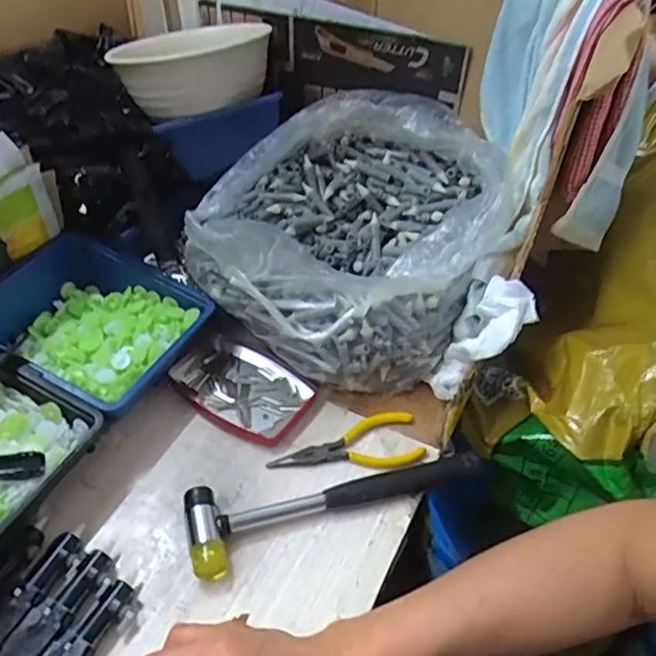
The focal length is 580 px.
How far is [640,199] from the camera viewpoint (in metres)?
0.575

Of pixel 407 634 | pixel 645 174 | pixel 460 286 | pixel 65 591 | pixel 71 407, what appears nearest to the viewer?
pixel 407 634

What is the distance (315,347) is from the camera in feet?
1.600

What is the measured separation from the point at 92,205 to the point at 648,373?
491 mm

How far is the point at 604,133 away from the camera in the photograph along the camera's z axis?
18.82 inches

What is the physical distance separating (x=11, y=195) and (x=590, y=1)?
1.510 ft

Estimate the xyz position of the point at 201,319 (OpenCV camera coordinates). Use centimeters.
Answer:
(-11.7, -0.7, 53.2)

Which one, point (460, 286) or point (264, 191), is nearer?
point (460, 286)

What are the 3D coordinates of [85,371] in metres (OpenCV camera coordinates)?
(-0.196, 0.035, 0.469)

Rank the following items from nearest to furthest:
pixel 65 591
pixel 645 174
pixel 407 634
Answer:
pixel 407 634, pixel 65 591, pixel 645 174

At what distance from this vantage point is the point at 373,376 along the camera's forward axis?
510 mm

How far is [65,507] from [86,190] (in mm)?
279

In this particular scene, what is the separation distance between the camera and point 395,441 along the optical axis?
49.5 centimetres

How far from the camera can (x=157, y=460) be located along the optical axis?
476 millimetres

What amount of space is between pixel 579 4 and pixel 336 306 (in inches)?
11.00

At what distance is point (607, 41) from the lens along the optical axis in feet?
1.353

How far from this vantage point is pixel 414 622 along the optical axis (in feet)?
1.122

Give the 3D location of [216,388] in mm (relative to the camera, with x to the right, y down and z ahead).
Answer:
(-100, 55, 522)

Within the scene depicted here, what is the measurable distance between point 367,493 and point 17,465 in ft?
0.834

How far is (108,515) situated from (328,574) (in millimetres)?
170

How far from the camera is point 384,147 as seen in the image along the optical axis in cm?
62.5

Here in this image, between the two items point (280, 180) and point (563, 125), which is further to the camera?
point (280, 180)

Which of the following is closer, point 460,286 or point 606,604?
point 606,604
